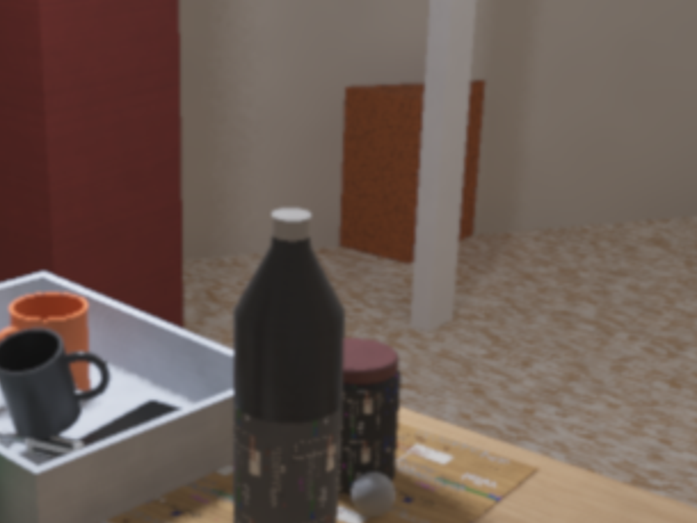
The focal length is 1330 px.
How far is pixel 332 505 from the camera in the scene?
3.531 ft

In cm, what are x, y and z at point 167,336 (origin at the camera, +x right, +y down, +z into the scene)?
(-19.4, 8.1, 141.2)

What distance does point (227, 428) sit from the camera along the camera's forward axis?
1.265m

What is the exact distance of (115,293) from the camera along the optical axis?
270.9 centimetres

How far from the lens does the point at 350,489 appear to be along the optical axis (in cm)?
122.7

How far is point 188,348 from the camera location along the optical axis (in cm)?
139.3

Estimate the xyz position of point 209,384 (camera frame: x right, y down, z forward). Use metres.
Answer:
(-0.148, 0.130, 1.384)

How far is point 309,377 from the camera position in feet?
3.334

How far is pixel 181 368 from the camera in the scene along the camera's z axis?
1.409m

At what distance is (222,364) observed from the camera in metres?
1.360
